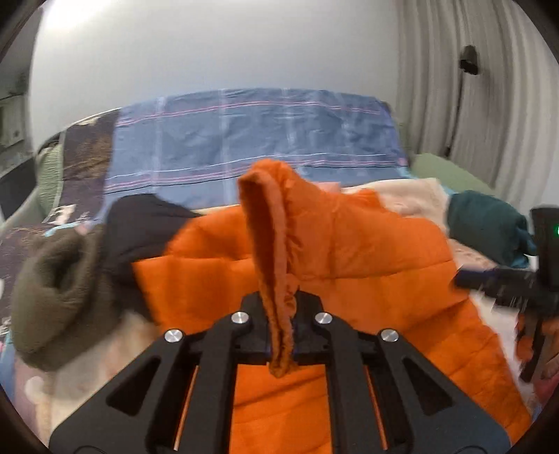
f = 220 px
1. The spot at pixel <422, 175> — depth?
101.6 centimetres.
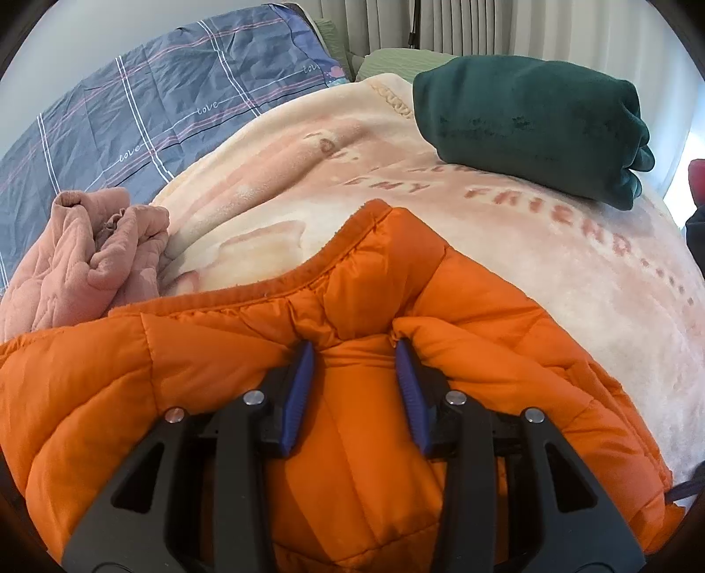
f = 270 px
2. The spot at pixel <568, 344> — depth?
8.9 centimetres.
